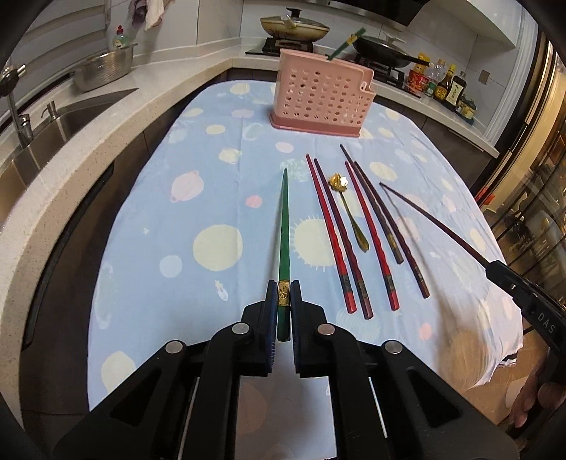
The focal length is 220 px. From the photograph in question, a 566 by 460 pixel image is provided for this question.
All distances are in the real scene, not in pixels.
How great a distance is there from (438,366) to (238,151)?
38.0 centimetres

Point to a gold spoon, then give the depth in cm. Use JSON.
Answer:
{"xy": [348, 212], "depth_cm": 26.6}

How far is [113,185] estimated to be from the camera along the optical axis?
0.831 ft

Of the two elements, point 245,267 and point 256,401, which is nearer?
point 256,401

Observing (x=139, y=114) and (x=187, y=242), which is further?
(x=139, y=114)

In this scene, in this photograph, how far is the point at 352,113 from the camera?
14.07 inches

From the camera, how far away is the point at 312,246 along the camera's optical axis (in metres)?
0.227

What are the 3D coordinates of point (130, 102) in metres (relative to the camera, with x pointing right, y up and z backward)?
(-0.289, 0.239, -0.281)

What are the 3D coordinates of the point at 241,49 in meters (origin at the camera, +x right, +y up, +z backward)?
(-0.194, 0.842, -0.742)

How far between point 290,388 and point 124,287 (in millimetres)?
176

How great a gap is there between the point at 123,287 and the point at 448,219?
46.7 centimetres

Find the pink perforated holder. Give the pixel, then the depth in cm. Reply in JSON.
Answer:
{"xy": [322, 95], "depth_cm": 32.0}

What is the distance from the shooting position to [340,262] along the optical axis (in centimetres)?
21.5

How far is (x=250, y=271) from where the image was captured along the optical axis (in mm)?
199

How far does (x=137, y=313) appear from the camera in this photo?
15.3cm

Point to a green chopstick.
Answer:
(283, 226)

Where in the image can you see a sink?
(81, 113)

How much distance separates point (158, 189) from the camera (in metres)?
0.240

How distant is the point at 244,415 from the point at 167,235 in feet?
0.615

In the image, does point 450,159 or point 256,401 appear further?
point 450,159

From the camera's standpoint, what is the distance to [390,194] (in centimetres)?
30.4

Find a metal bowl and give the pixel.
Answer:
(106, 68)
